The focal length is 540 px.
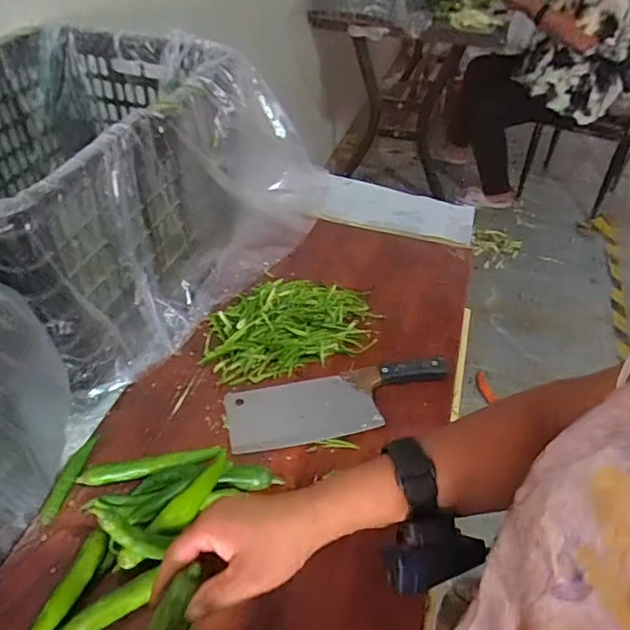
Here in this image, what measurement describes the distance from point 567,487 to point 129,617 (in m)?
0.40

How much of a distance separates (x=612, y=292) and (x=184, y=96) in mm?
1941

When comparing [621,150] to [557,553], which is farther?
[621,150]

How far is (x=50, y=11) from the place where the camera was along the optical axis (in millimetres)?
805

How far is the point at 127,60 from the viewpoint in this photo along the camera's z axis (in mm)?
843

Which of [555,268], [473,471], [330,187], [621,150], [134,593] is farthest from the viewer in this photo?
[621,150]

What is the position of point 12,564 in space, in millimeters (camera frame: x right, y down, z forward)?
(-288, 238, 511)

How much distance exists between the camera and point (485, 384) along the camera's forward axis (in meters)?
1.75

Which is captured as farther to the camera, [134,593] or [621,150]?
[621,150]

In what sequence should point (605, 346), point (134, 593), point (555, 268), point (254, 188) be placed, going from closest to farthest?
point (134, 593) → point (254, 188) → point (605, 346) → point (555, 268)

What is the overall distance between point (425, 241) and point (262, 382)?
1.449ft

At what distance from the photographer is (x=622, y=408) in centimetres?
26.3

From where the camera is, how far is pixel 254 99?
2.531 feet

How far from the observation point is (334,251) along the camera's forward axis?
0.96 m

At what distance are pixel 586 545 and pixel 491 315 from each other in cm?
184.4

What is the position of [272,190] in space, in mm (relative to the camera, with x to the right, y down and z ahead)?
(-69, -202, 868)

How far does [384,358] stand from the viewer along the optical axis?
736 mm

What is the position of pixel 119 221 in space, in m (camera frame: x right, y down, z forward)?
(-0.221, -0.106, 0.606)

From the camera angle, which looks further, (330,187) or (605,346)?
(605,346)

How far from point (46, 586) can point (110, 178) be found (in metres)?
0.40

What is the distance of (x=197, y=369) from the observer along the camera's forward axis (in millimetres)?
703

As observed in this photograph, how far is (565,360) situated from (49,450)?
177.1cm

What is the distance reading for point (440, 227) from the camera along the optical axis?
1.05 meters
